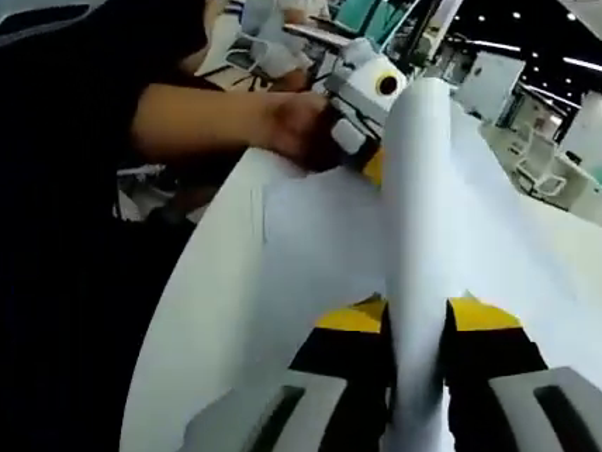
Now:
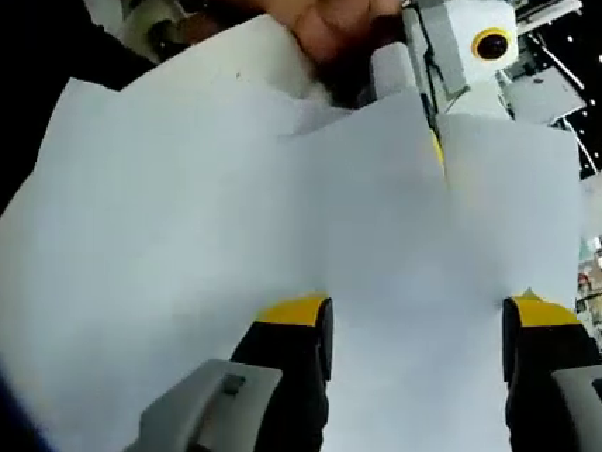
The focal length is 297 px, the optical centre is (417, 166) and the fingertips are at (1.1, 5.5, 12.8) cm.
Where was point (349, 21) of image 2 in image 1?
[303, 125]
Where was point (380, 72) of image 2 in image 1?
[341, 140]
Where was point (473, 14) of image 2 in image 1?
[365, 76]
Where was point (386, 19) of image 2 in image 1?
[324, 111]
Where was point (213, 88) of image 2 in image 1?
[255, 195]
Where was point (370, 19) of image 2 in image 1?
[315, 117]
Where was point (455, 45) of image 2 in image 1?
[368, 98]
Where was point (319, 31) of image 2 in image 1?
[289, 139]
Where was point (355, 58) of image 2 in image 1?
[322, 142]
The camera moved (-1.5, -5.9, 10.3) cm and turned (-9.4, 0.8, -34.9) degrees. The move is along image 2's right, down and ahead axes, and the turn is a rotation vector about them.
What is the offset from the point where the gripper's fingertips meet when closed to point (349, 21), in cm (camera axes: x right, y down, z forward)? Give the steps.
Same point in image 1: (303, 125)
Lens distortion: too large to triangulate
Depth by eye: about 19.7 cm
Right of the camera: about -5.1 cm
Down from the camera: about -10.7 cm
Offset = (right, down, depth) - fingertips = (-5.1, -10.7, 19.7) - (1.1, 5.5, 12.8) = (-6.2, -16.2, 6.9) cm
Between the fingers? no
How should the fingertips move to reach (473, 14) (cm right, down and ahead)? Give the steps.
Same point in image 1: (365, 76)
Lens distortion: too large to triangulate
Depth by eye: about 18.1 cm
Right of the camera: about 3.8 cm
Down from the camera: about -10.3 cm
Offset = (right, down, depth) - fingertips = (3.8, -10.3, 18.1) - (1.1, 5.5, 12.8) = (2.7, -15.8, 5.3) cm
Between the fingers? no
